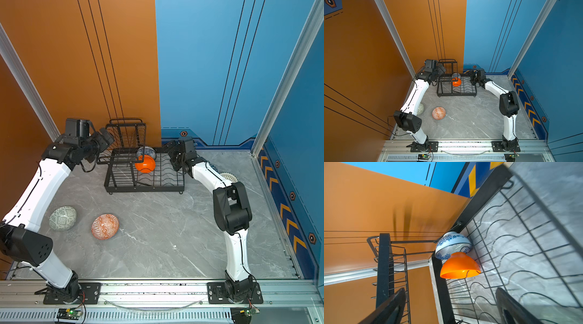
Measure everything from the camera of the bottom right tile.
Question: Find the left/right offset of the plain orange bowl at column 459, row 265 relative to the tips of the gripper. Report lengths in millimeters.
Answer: Estimate: 23 mm right.

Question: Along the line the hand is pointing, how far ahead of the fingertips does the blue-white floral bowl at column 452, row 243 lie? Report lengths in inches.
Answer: Close to 5.5 in.

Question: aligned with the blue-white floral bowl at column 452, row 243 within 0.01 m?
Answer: No.

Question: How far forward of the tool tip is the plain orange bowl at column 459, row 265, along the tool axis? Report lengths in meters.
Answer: Estimated 0.106 m.

